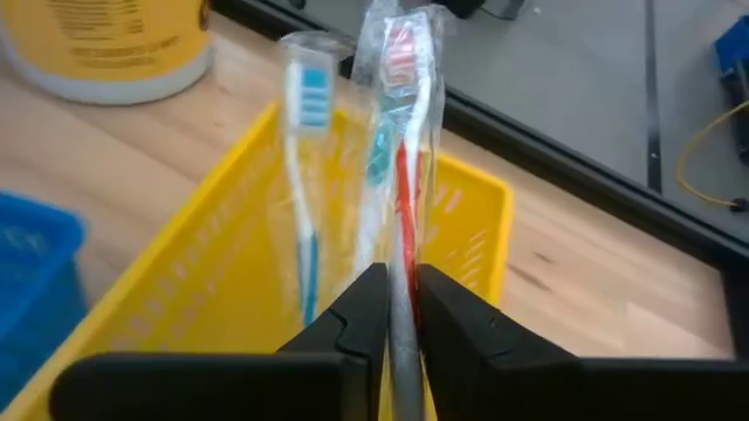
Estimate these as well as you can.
Operator: I want to know how far the blue slotted plastic basket seen at [42, 299] is from the camera. Use a full sentence.
Robot: The photo places the blue slotted plastic basket seen at [42, 299] at a depth of 106 mm.
Operator: Check: the blue slotted plastic basket seen at [42, 299] lies to the left of the end effector? True or false?
Robot: true
